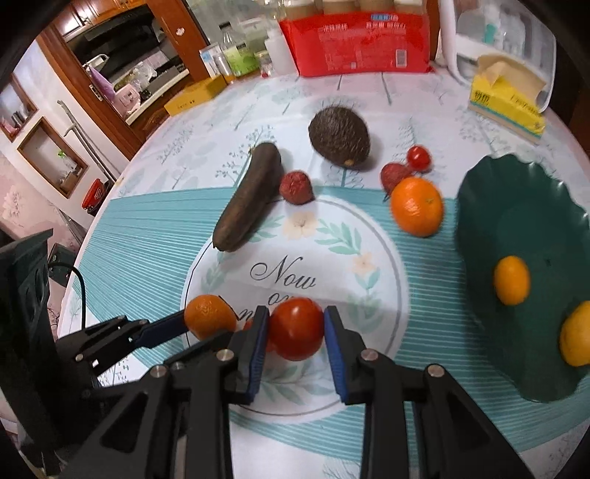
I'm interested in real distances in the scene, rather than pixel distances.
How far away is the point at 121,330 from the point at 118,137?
133.2cm

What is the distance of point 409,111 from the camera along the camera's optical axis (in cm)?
24.2

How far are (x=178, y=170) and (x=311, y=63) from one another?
1.074ft

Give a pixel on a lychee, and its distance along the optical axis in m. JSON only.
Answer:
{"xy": [392, 175], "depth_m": 0.169}

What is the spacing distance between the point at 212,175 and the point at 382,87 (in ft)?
1.038

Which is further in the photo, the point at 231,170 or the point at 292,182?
the point at 231,170

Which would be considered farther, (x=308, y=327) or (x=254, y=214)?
(x=254, y=214)

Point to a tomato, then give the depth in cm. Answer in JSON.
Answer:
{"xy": [295, 327], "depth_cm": 11.1}

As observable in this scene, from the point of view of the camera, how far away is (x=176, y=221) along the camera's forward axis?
26.0cm

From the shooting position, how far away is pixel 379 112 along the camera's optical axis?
254 mm

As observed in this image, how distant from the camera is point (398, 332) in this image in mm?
140

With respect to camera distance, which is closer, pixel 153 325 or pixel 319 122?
pixel 153 325

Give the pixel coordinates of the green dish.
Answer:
(516, 206)

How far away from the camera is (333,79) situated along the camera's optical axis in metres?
0.340

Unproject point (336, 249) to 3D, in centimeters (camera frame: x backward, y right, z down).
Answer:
(-18.2, 3.3, -0.3)

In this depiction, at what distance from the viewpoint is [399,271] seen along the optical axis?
0.159 m

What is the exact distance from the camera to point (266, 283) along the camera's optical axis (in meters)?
0.185

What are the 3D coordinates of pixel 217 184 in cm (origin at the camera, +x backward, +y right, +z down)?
(-26.6, -10.0, -8.8)

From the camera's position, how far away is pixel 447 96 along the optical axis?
244mm

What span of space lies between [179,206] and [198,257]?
102 millimetres
